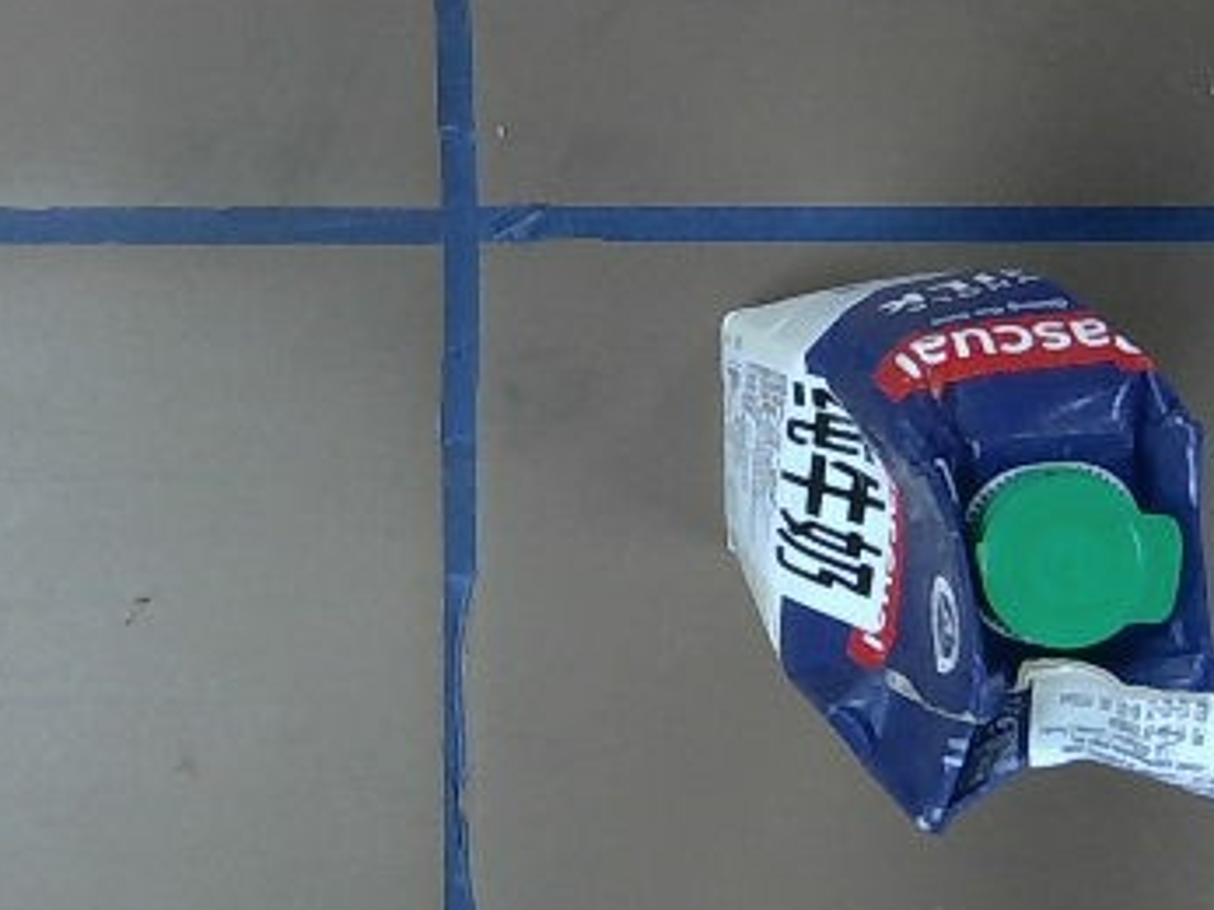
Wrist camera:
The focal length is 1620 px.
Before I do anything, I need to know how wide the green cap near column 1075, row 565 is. 3.5 centimeters
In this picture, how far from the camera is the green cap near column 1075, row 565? 28.2 centimeters
